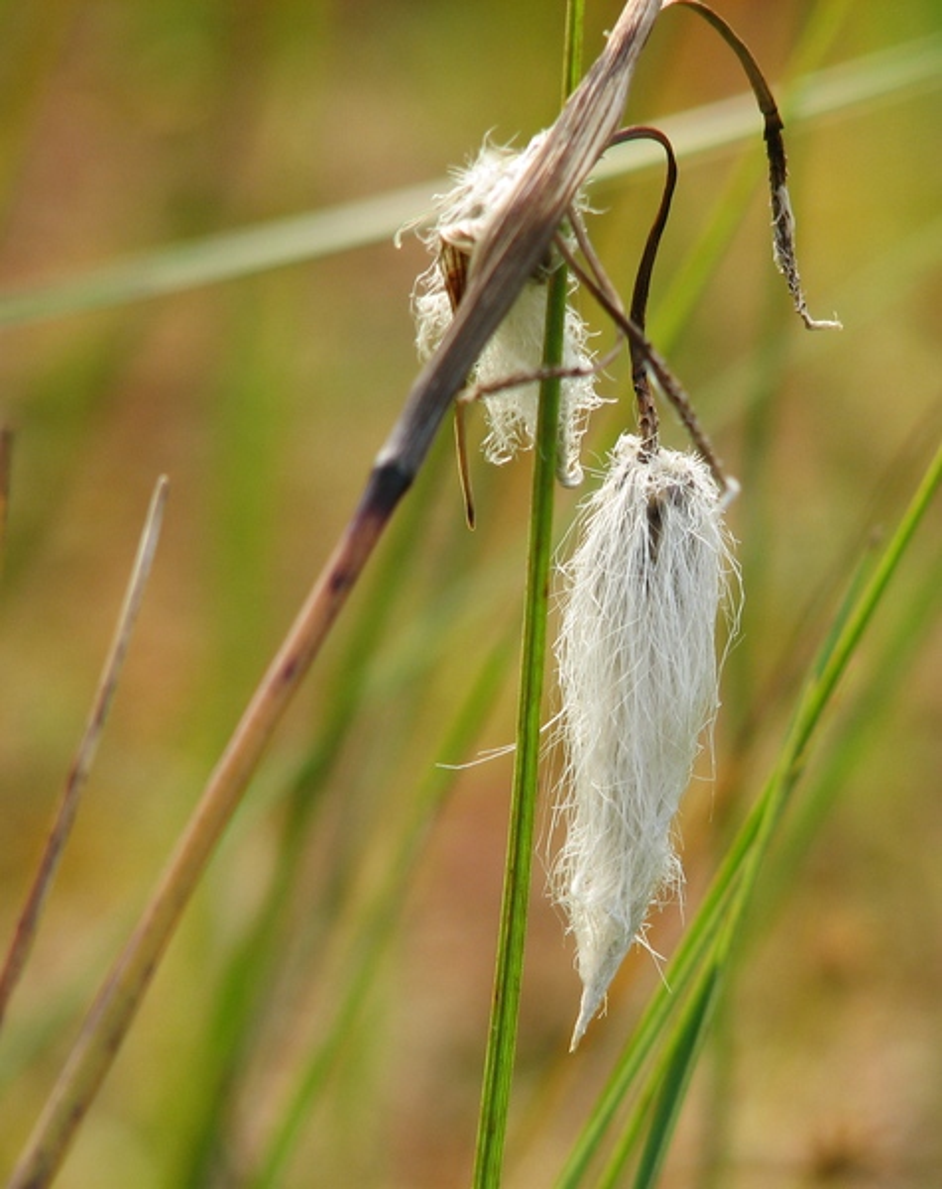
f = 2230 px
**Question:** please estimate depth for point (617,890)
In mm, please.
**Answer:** 139 mm.

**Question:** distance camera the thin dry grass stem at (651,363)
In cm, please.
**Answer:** 12.6 cm.

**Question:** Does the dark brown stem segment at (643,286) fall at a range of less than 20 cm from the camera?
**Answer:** Yes.

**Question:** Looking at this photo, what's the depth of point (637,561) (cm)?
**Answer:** 13.9 cm.

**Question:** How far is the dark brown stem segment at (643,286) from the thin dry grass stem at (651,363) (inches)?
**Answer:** 0.4 in.

